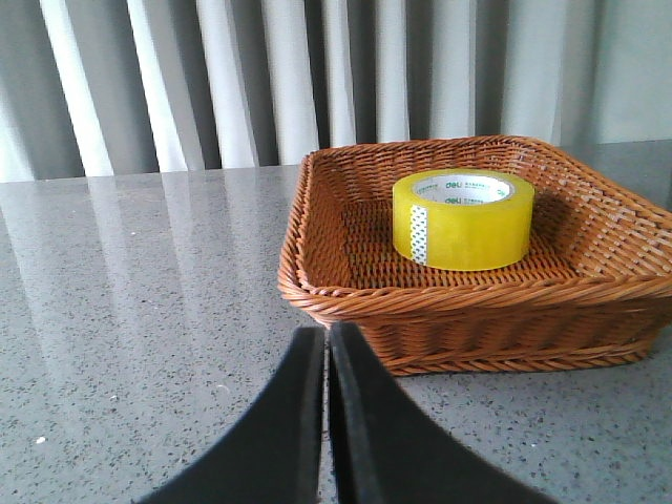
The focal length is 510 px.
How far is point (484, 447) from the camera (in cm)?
26.0
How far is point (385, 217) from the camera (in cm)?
52.6
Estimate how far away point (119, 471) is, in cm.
26.2
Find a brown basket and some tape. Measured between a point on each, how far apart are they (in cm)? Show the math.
Brown basket: pixel (584, 303), depth ≈ 26.3 cm
Tape: pixel (460, 219), depth ≈ 38.2 cm
Offset in the image plane ≈ 5.6 cm
Depth offset = 38.2 - 26.3 = 11.9 cm
Total distance = √(offset in the image plane² + depth offset²) = √(5.6² + 11.9²) = 13.2 cm
